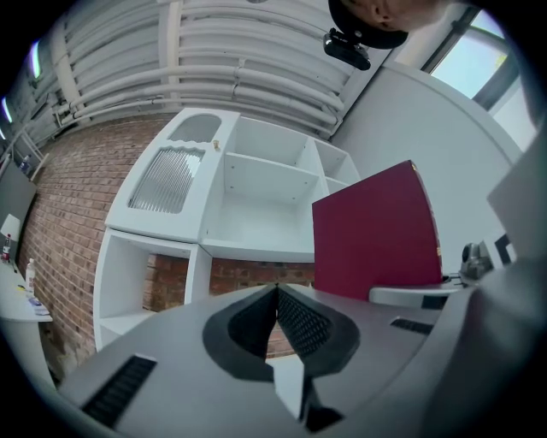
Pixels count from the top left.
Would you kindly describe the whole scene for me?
This is a fisheye view from a gripper, whose dark fingers show at the bottom. In front of it is a white cabinet with open compartments and a ribbed door panel, along with a flat dark red object. Behind them are a brick wall and white pipes, and part of a person is visible at the top.

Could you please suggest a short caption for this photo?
Gripper facing a white cabinet

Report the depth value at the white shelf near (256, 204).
Roughly 646 mm.

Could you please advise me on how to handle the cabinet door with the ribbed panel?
Please pull it gently by its small knob and avoid pressing on the ribbed panel, in case it is fragile.

